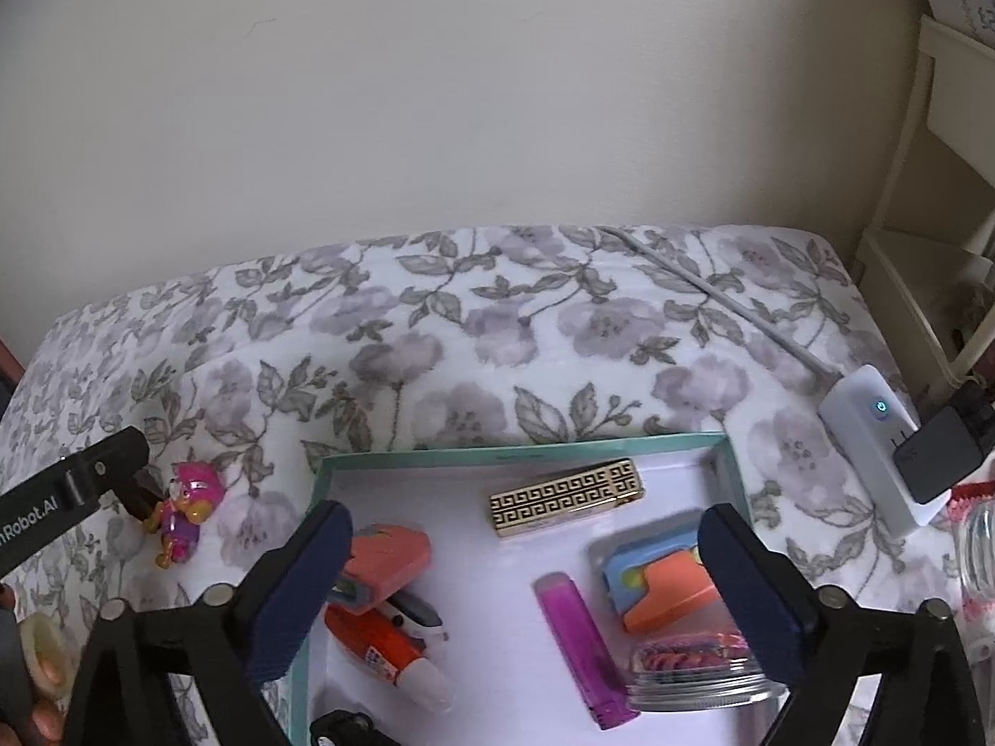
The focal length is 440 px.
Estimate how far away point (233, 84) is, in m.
0.275
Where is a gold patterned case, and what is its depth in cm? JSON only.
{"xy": [566, 495], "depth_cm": 21.7}
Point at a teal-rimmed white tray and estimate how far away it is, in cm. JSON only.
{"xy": [514, 450], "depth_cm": 22.2}
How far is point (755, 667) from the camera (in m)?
0.114
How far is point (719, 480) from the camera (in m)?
0.223
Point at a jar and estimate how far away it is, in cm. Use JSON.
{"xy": [696, 668], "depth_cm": 12.2}
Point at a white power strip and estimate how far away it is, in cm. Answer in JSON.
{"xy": [881, 446], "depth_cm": 19.5}
